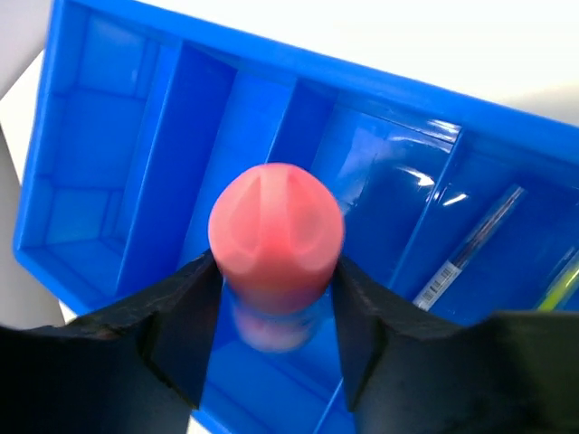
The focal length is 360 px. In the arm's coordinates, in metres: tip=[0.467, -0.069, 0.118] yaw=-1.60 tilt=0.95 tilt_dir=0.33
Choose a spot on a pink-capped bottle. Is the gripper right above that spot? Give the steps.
Pink-capped bottle: at (276, 231)
Going straight down, the gripper lands at: (343, 244)
Gap right in the image: about 0.022 m (measured parallel to the ground, though from here the point appears left of the landing spot)
Gap up in the image: about 0.014 m
Image right, in the arm's axes = (cos(yaw), sin(yaw)) = (cos(-1.60), sin(-1.60)) = (-0.029, -1.000)
Image up, in the arm's axes = (-sin(yaw), cos(yaw)) = (1.000, -0.029)
Move = gap right * image right + gap up * image up = 0.022 * (-0.029, -1.000) + 0.014 * (1.000, -0.029) = (0.013, -0.022) m
Target = tip + move = (0.467, -0.069) + (0.013, -0.022) = (0.480, -0.091) m
Distance to move = sqrt(0.013^2 + (-0.022)^2) = 0.026 m
Lined up (within 0.02 m)? 0.026 >= 0.02, so no
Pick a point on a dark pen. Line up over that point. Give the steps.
Dark pen: at (470, 249)
Going straight down, the gripper lands at: (343, 244)
Gap right in the image: about 0.074 m
Gap up in the image: about 0.000 m
Image right, in the arm's axes = (cos(yaw), sin(yaw)) = (cos(-1.60), sin(-1.60)) = (-0.029, -1.000)
Image up, in the arm's axes = (-sin(yaw), cos(yaw)) = (1.000, -0.029)
Move = gap right * image right + gap up * image up = 0.074 * (-0.029, -1.000) + 0.000 * (1.000, -0.029) = (-0.002, -0.074) m
Target = tip + move = (0.467, -0.069) + (-0.002, -0.074) = (0.465, -0.143) m
Distance to move = sqrt((-0.002)^2 + (-0.074)^2) = 0.074 m
Lined up before moving (within 0.02 m)? 0.074 >= 0.02, so no
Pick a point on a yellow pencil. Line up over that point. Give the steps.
Yellow pencil: at (565, 271)
Going straight down, the gripper lands at: (343, 244)
Gap right in the image: about 0.117 m
Gap up in the image: about -0.010 m
Image right, in the arm's axes = (cos(yaw), sin(yaw)) = (cos(-1.60), sin(-1.60)) = (-0.029, -1.000)
Image up, in the arm's axes = (-sin(yaw), cos(yaw)) = (1.000, -0.029)
Move = gap right * image right + gap up * image up = 0.117 * (-0.029, -1.000) + (-0.010) * (1.000, -0.029) = (-0.013, -0.117) m
Target = tip + move = (0.467, -0.069) + (-0.013, -0.117) = (0.454, -0.186) m
Distance to move = sqrt((-0.013)^2 + (-0.117)^2) = 0.118 m
Lined up before moving (within 0.02 m)? 0.118 >= 0.02, so no
